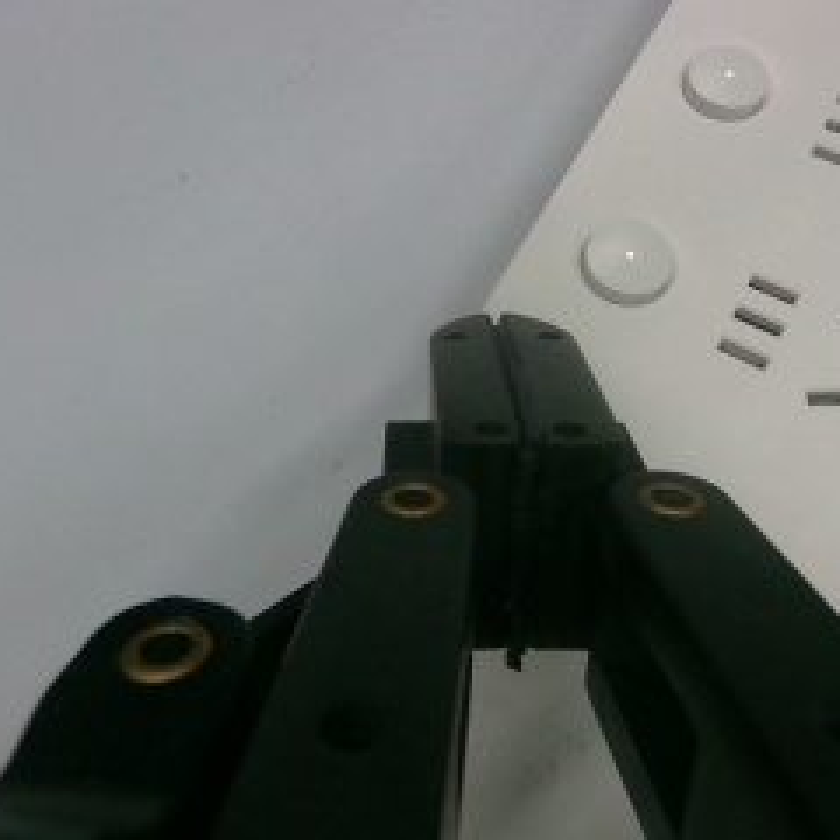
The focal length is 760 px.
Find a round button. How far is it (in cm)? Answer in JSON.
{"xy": [726, 78], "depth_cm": 13.5}
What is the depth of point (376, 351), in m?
0.155
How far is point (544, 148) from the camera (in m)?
0.171
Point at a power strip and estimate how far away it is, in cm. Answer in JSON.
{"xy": [757, 253], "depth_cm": 12.4}
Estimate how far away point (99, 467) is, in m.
0.148
